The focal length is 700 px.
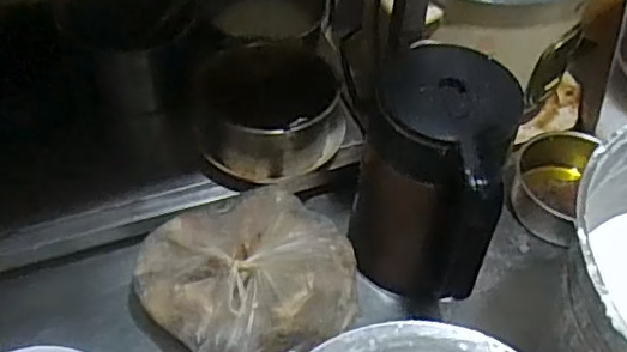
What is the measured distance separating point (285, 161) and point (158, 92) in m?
0.211

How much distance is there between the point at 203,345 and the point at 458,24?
1.472 feet

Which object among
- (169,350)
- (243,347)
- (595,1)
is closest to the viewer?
(243,347)

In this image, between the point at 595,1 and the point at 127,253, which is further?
the point at 595,1

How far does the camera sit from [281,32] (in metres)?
0.964

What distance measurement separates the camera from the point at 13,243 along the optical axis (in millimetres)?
740

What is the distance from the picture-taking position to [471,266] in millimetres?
636

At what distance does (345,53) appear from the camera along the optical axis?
3.168 ft

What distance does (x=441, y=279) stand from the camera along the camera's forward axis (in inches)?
26.72

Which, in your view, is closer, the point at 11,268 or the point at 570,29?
the point at 11,268

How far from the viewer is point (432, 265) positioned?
2.259 feet

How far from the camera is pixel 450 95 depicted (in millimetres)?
634

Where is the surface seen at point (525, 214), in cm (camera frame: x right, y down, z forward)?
(25.1, 4.6, 83.3)

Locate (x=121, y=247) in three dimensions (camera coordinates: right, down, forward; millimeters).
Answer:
(-210, 78, 760)

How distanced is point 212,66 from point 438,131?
303 mm

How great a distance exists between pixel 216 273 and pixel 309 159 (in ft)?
0.646

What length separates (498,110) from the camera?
2.069 feet

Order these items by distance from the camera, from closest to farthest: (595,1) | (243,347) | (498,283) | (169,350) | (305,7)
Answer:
(243,347) < (169,350) < (498,283) < (305,7) < (595,1)

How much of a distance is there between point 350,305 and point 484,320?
0.180 meters

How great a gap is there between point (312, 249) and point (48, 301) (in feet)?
0.993

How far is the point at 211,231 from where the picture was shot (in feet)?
2.251

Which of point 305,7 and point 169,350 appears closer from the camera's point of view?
point 169,350

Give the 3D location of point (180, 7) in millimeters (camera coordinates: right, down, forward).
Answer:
(-164, -208, 862)
